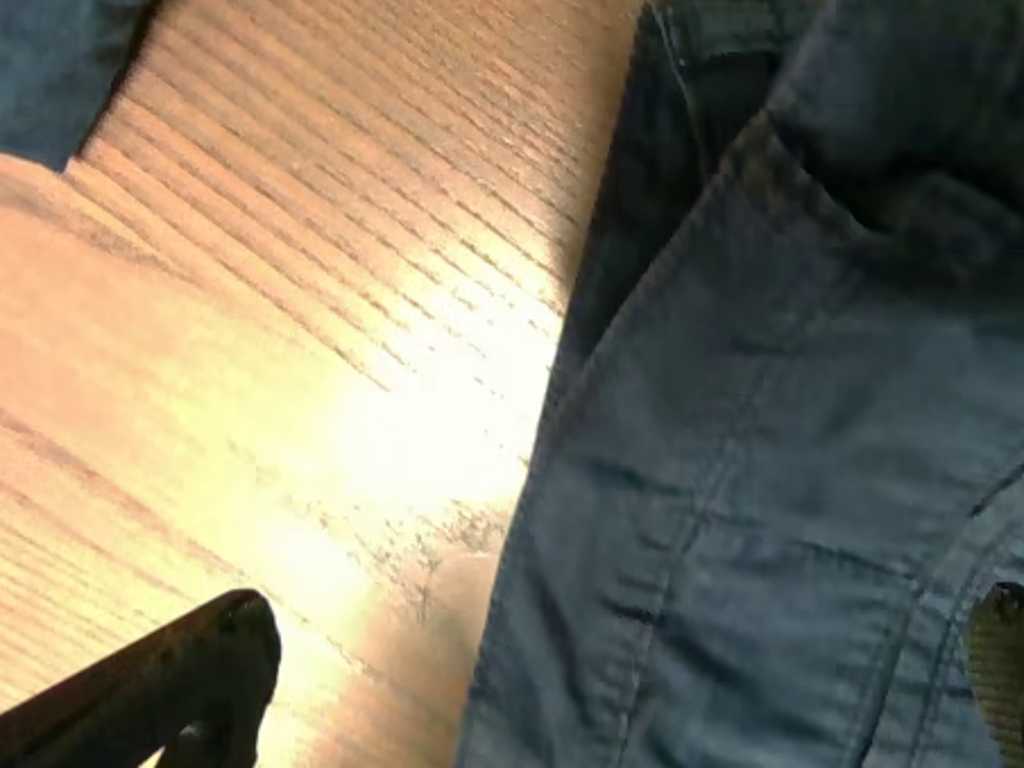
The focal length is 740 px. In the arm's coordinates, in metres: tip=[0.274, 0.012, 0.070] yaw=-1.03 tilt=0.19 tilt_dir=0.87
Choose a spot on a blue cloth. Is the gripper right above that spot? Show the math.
Blue cloth: pixel (948, 374)
Going straight down, the gripper lands at: (641, 411)
Offset right in the picture ≈ 0.071 m
Offset up in the picture ≈ 0.011 m
Picture right, in the arm's axes = (cos(yaw), sin(yaw)) = (cos(-1.03), sin(-1.03)) = (0.515, -0.857)
Picture up, in the arm's axes = (-sin(yaw), cos(yaw)) = (0.857, 0.515)
Move = offset right × picture right + offset up × picture up = 0.071 × (0.515, -0.857) + 0.011 × (0.857, 0.515) = (0.046, -0.055) m
Target = tip + move = (0.274, 0.012) + (0.046, -0.055) = (0.320, -0.043) m
Distance to move = √(0.046² + (-0.055)²) = 0.072 m
Lined up (within 0.02 m)? 0.072 ≥ 0.02, so no
